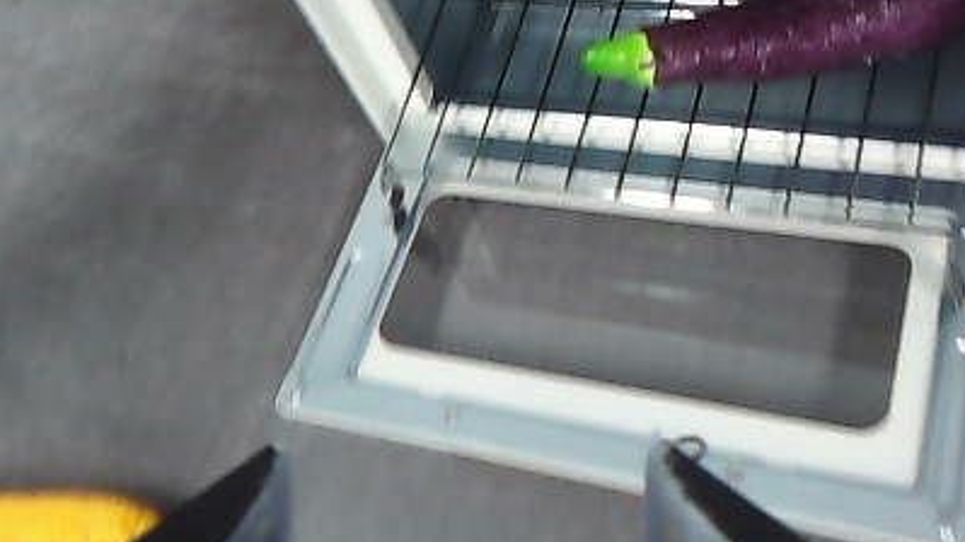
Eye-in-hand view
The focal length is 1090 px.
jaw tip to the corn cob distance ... 42.7 cm
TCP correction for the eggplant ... Right: 13.6 cm / up: 0.6 cm
